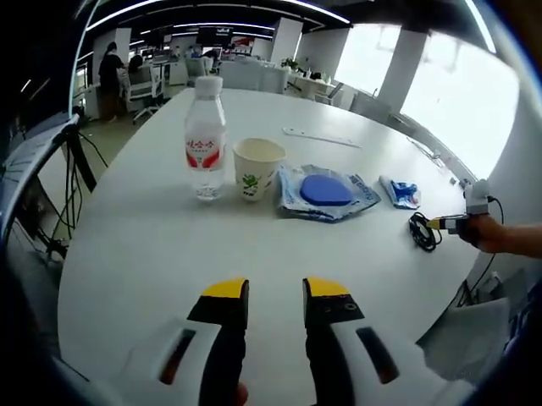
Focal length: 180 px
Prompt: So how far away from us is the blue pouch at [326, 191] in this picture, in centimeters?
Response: 31.7cm.

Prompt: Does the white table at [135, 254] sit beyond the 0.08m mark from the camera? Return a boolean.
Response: True

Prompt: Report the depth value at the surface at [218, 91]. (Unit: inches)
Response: 6.6in.

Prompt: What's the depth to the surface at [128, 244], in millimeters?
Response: 175mm.

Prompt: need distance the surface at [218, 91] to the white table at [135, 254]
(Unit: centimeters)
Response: 22.5cm.

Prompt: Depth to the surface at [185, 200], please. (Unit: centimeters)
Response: 25.2cm.

